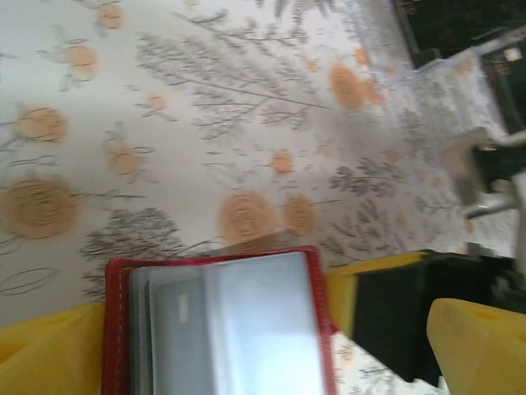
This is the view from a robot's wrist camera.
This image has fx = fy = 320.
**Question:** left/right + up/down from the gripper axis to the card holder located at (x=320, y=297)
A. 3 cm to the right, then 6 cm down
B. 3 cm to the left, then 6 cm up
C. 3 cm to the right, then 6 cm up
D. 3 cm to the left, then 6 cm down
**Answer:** A

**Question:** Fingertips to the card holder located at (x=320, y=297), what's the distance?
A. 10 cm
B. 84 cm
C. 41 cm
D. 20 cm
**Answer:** A

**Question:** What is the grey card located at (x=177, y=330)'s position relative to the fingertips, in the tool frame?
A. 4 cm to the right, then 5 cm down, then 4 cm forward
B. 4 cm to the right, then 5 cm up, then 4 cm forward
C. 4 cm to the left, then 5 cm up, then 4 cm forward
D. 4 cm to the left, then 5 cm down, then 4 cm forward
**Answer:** D

